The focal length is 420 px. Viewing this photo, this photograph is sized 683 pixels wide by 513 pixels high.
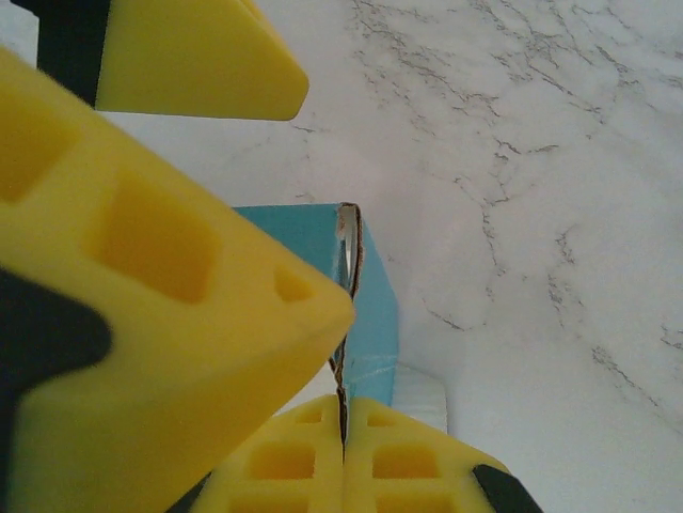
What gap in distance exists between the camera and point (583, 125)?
0.204m

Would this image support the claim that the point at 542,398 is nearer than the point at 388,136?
Yes

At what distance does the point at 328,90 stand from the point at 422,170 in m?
0.074

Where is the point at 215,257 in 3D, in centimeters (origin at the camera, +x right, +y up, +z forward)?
(-1.2, 0.0, 3.9)

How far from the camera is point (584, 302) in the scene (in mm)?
183

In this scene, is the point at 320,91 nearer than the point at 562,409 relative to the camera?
No

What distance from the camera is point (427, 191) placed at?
210mm

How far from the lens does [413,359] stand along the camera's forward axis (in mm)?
191

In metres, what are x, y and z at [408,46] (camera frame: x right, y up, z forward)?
(0.038, 0.120, 0.235)

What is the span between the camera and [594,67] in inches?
8.30

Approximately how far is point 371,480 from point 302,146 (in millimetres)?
196

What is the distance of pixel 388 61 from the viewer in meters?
0.235

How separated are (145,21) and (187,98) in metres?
0.022

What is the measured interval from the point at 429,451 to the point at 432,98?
19.7 cm

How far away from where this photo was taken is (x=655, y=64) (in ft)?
0.673

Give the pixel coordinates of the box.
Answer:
[368,290]

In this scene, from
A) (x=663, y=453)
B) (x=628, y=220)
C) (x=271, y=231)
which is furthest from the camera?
(x=628, y=220)

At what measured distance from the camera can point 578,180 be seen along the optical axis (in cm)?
19.8
